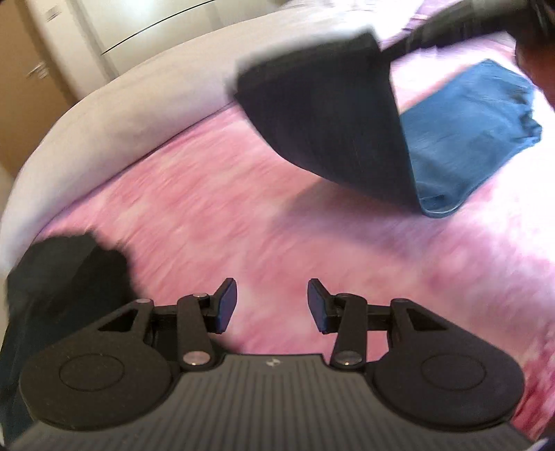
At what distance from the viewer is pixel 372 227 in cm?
29.5

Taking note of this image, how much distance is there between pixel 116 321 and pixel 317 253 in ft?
0.794

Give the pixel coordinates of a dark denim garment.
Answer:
(322, 115)

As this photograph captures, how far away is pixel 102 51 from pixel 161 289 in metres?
1.716

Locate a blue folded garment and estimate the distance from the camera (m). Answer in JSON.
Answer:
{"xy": [465, 138], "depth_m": 0.347}

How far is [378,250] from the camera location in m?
0.278

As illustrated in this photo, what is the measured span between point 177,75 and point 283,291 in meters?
0.560

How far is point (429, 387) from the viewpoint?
45 mm

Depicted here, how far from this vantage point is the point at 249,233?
1.097 ft

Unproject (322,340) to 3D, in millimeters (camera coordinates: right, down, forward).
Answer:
(49, 112, 239)

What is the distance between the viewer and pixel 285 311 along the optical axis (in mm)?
266

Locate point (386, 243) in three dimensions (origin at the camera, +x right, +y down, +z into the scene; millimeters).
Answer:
(131, 17, 279)

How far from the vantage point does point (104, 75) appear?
3.925 ft

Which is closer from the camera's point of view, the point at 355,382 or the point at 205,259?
the point at 355,382

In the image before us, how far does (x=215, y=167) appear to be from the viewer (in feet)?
1.408

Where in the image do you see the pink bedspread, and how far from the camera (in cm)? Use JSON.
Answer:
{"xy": [242, 207], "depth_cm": 36.3}

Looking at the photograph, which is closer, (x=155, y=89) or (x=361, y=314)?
(x=361, y=314)

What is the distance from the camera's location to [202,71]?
52.3cm

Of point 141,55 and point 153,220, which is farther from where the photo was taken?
point 141,55
